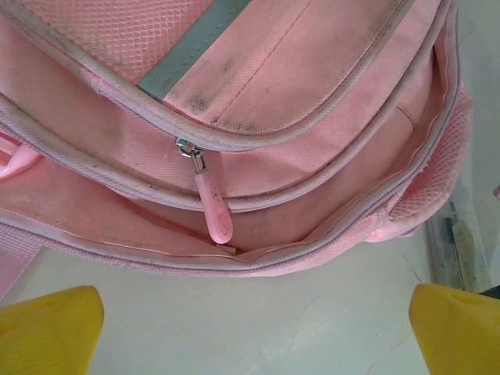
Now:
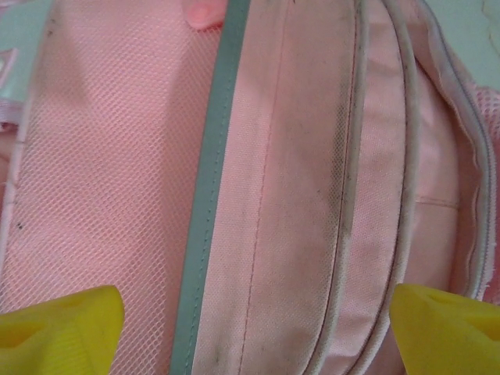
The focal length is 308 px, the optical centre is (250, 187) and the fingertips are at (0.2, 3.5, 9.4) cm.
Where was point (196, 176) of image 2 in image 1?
out of view
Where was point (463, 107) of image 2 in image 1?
[452, 62]
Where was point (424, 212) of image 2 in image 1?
[396, 113]
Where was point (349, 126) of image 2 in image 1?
out of view
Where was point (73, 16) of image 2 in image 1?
out of view
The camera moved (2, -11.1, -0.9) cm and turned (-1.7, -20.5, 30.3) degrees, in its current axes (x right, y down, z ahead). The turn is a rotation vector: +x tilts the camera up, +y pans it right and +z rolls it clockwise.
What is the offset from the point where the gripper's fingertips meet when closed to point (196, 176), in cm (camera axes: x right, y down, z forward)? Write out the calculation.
In image 1: out of view, so can't triangulate
Estimated depth ≈ 12.3 cm
Right of the camera = (x - centre x) * depth / focal length = (196 - 250) * 12.3 / 308 = -2.2 cm
Down from the camera = (y - centre y) * depth / focal length = (176 - 187) * 12.3 / 308 = -0.4 cm
Offset = (right, down, depth) - fingertips = (-2.2, -0.4, 12.3) - (0.2, 3.5, 9.4) = (-2.4, -3.9, 2.9) cm
If I closed now, would that point be between the fingertips? no
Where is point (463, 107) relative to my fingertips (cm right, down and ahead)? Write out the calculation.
In image 1: (452, 62)
Lens distortion: small
Corrected for the turn = (452, 62) rotated by (1.7, 20.5, -30.3) degrees = (521, -142)
Parallax in y = -142 - 107 = -249 px
Pixels from centre = -142 - 187 = -329 px
Depth = (focal length * move down - pixels from centre * move ahead) / parallax = (308 * (-11.1) - (-329) * (-0.9)) / (-249) = (-3418.8 - 296.1) / (-249) = -3714.9 / (-249) = 14.9 cm
Right of the camera ≈ 10.5 cm
Down from the camera ≈ -3.9 cm
Offset = (right, down, depth) - fingertips = (10.5, -3.9, 14.9) - (0.2, 3.5, 9.4) = (10.3, -7.4, 5.5) cm
If I closed now, would that point be between the fingertips? no
